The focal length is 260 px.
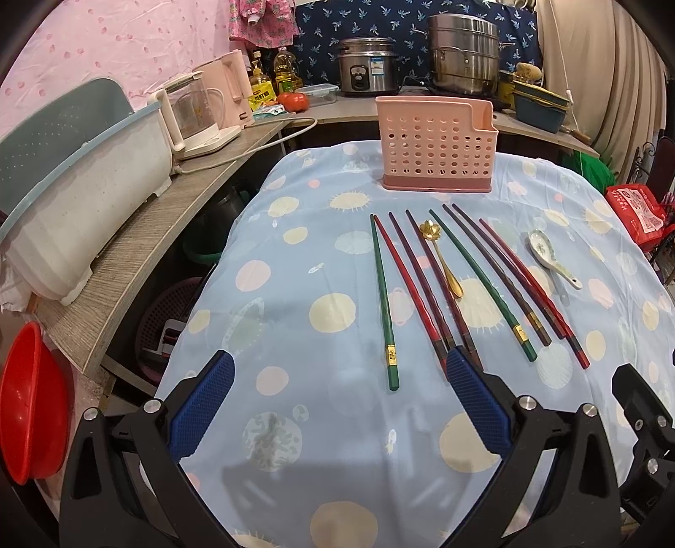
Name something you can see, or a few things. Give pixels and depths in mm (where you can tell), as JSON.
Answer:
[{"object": "white ceramic spoon", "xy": [549, 257], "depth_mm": 248}, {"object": "red bowl", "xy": [29, 405]}, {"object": "white tub", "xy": [79, 198]}, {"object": "wooden counter", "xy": [139, 248], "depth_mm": 287}, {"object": "gold spoon", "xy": [442, 261], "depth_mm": 278}, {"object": "rice cooker", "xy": [367, 65], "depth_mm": 725}]

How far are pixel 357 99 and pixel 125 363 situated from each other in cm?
112.9

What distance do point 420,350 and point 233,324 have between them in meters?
0.19

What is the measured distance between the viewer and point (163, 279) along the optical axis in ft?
1.97

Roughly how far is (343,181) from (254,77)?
73.8cm

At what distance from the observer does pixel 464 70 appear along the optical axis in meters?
0.60

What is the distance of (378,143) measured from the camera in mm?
472

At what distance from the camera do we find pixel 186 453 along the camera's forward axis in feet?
0.19

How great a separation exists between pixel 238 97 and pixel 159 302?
23.25 inches

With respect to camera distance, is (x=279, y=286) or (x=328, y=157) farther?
(x=328, y=157)

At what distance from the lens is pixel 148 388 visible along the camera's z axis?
0.29 m

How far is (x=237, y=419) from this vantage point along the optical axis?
184mm

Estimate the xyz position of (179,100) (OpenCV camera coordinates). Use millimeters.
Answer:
(-375, -409, 424)

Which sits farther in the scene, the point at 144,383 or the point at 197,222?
the point at 197,222

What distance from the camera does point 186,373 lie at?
219 millimetres

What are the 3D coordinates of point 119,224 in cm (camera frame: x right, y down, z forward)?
(-36.7, -8.2, 31.5)

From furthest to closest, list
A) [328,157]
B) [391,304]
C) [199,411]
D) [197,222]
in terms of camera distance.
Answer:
[197,222] > [328,157] > [391,304] > [199,411]

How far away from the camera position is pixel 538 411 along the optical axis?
0.184ft
